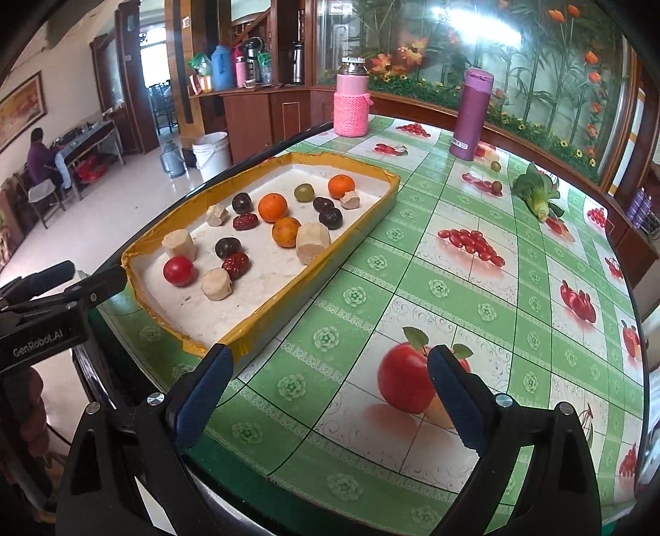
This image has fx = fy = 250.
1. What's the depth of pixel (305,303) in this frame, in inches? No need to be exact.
8
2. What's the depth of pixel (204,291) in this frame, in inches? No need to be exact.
8
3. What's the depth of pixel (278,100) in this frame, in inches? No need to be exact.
47
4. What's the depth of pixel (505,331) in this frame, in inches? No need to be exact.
8
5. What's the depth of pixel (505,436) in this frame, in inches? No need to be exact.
2
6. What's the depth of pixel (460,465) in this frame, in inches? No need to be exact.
5
